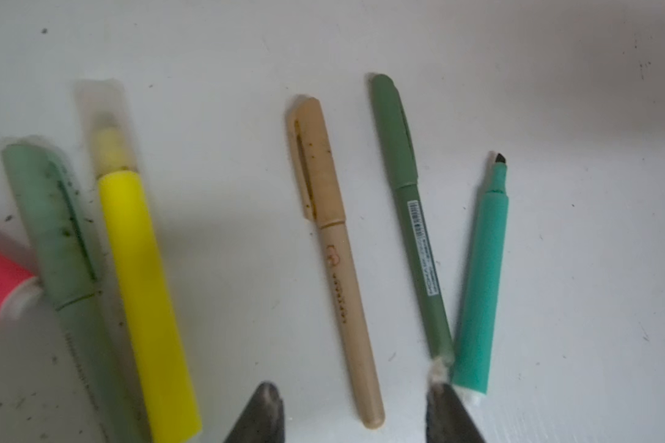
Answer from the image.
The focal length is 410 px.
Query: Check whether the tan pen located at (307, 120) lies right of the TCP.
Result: no
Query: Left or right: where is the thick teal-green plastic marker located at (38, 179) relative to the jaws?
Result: left
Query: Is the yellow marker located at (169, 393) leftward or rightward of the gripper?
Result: left
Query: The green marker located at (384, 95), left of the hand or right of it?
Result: right
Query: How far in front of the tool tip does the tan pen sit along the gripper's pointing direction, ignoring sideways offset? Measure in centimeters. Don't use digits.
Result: twelve centimetres
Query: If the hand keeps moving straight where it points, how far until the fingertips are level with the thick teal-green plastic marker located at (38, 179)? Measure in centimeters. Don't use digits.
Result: seven centimetres
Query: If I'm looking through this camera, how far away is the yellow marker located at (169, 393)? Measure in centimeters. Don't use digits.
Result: fourteen centimetres
